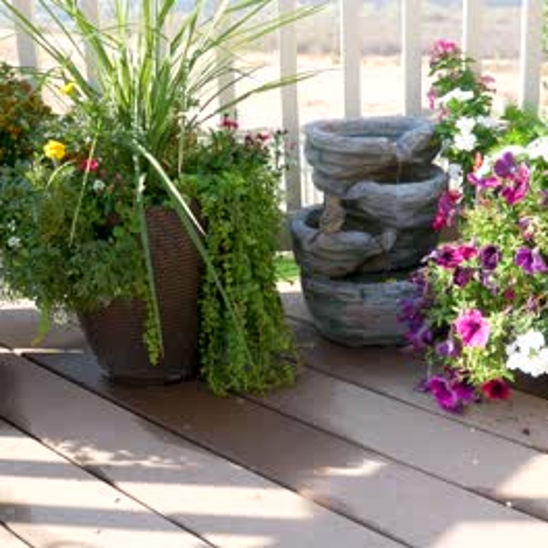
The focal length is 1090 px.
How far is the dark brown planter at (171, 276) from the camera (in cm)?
243.9
